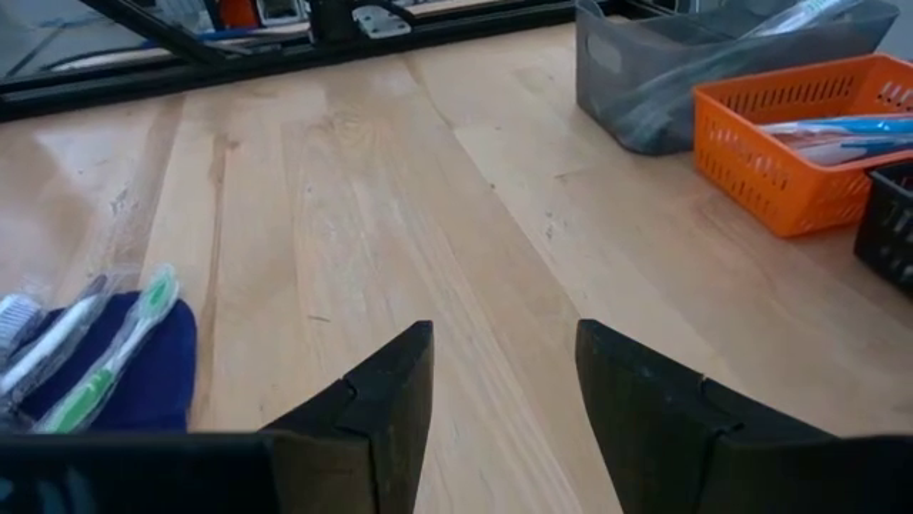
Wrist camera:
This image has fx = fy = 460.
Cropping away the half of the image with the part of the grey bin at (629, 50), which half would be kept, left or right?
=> left
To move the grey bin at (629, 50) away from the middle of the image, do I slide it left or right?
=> right
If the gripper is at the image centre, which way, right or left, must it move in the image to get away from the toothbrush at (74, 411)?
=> right
